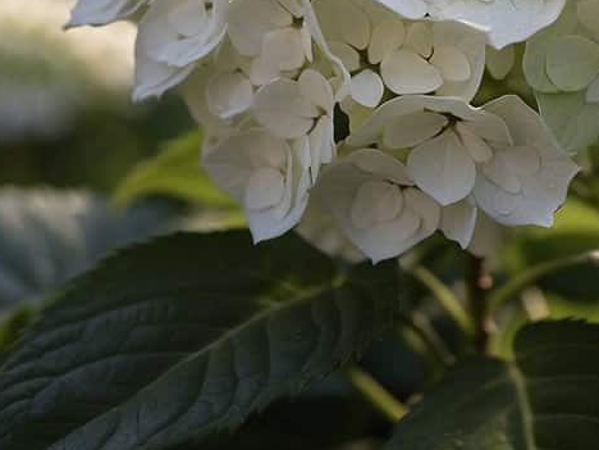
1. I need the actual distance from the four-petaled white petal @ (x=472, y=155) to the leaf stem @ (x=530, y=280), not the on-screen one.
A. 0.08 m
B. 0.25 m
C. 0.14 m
A.
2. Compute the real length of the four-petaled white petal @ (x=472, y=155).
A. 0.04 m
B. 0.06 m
A.
